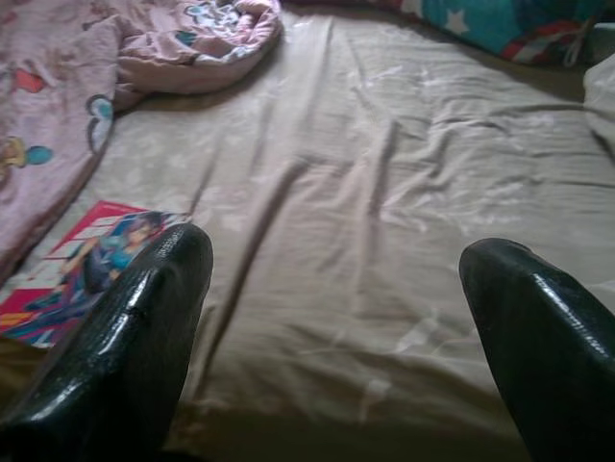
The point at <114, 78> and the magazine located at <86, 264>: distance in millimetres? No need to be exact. 388 mm
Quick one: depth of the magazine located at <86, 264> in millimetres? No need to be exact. 455 mm
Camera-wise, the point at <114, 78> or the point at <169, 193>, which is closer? the point at <169, 193>
